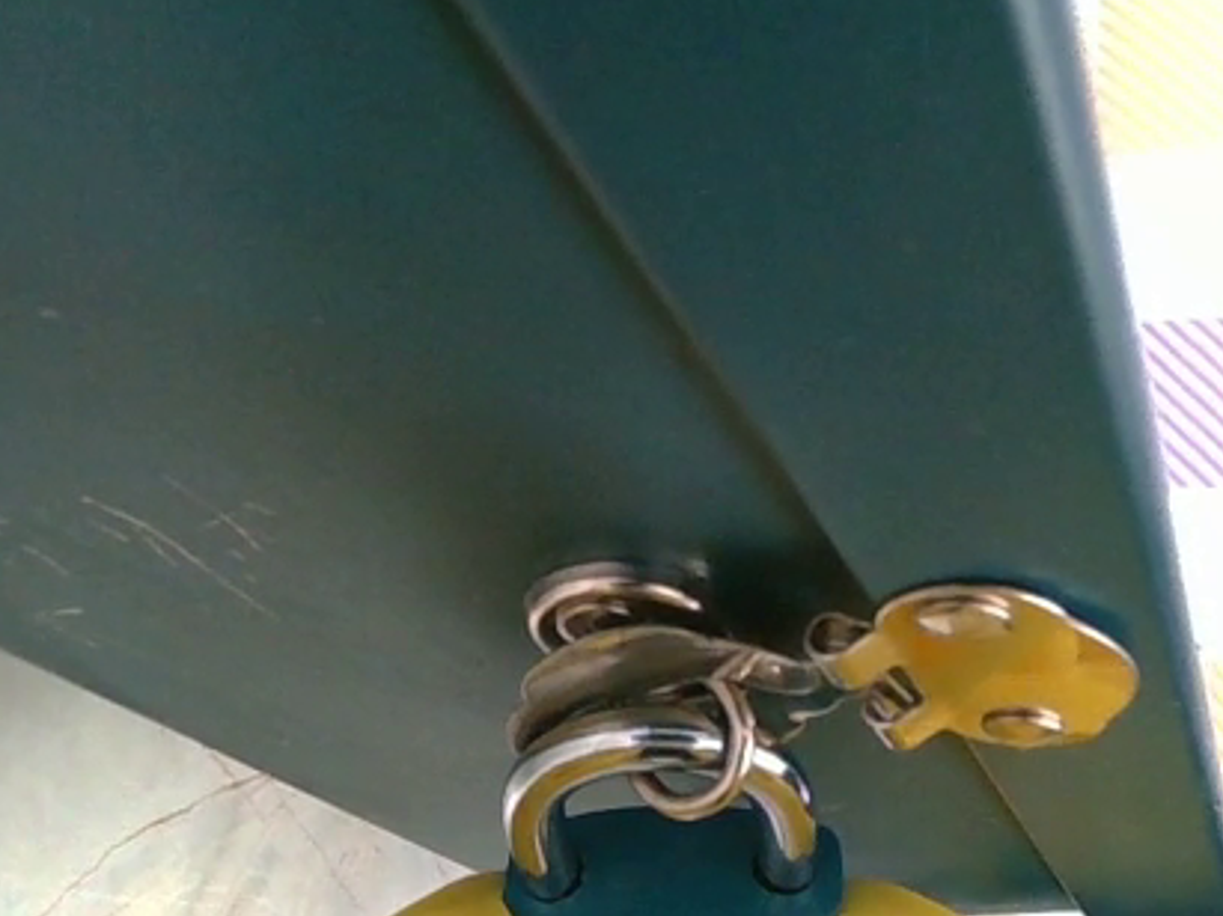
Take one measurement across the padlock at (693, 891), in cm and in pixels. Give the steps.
Real span ≈ 2.3 cm
Opposite edges: (507, 898), (843, 886)
Apparent span = sqrt((843 - 507)^2 + (898 - 886)^2) = 336 px
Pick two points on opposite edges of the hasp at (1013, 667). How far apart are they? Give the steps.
Real span ≈ 1.9 cm
Opposite edges: (816, 667), (1135, 667)
Apparent span = 1135 - 816 = 319 px
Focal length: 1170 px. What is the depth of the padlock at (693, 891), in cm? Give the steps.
Distance from the camera = focal length * real span / apparent span = 1170 * 2.3 / 336 = 8.0 cm
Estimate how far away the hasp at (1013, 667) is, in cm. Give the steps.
Distance from the camera = focal length * real span / apparent span = 1170 * 1.9 / 319 = 7.0 cm
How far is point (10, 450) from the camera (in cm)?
6.6
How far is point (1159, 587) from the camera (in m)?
0.06
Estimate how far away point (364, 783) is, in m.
0.11
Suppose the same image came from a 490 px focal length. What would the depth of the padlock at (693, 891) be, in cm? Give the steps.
Distance from the camera = focal length * real span / apparent span = 490 * 2.3 / 336 = 3.4 cm
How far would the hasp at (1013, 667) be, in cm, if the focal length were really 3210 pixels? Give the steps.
Distance from the camera = focal length * real span / apparent span = 3210 * 1.9 / 319 = 19.1 cm
